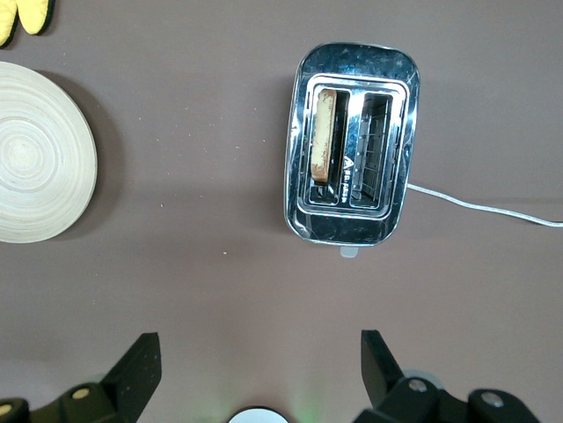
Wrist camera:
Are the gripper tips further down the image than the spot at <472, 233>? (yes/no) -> Yes
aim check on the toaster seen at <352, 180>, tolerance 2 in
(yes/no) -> No
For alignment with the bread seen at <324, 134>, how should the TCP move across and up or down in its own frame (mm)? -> Right by 63 mm; up by 126 mm
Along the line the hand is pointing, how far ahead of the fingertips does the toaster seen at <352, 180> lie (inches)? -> Approx. 10.8 in
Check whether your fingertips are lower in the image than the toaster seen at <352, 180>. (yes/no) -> Yes
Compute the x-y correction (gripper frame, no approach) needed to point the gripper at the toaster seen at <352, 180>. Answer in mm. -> Right by 100 mm; up by 69 mm
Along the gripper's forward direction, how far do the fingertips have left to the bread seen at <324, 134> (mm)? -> Approx. 271 mm
